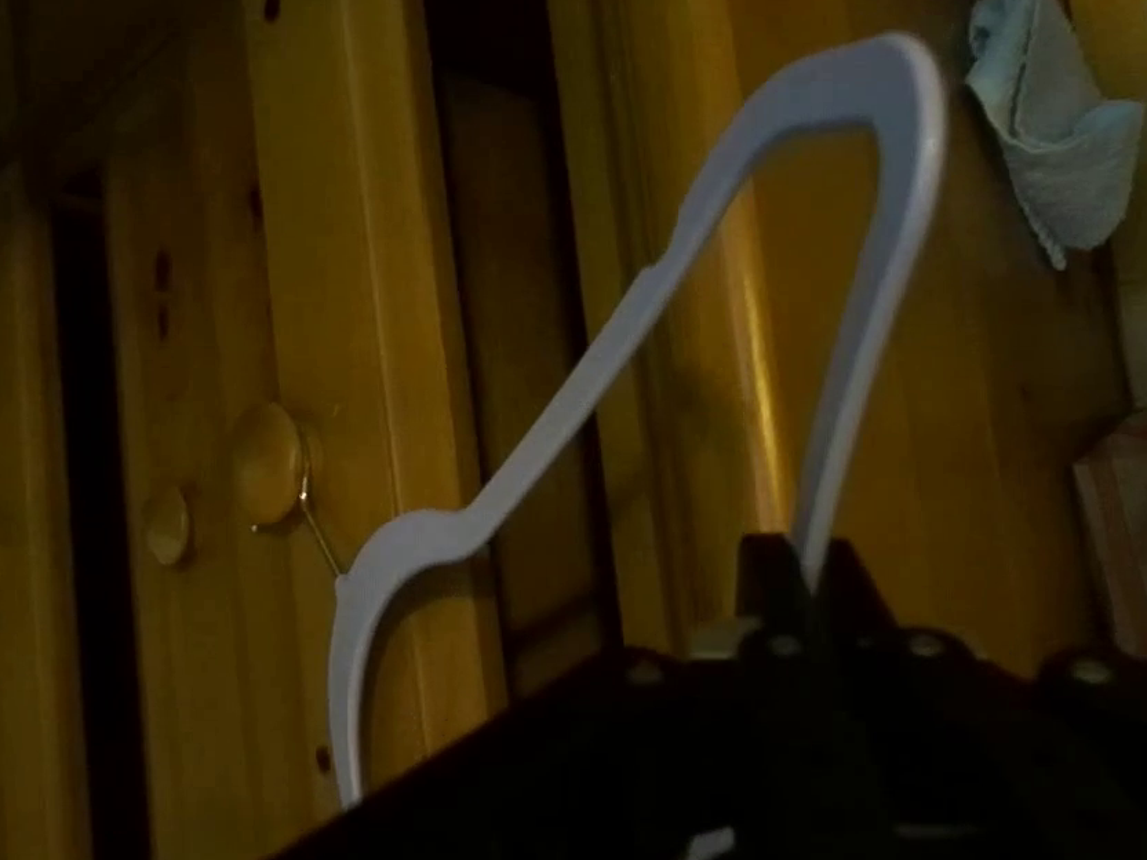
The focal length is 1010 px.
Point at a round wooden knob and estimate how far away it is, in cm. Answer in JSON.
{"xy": [167, 510], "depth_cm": 55.5}
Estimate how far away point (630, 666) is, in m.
0.120
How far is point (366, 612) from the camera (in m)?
0.326
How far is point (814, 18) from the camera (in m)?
0.340
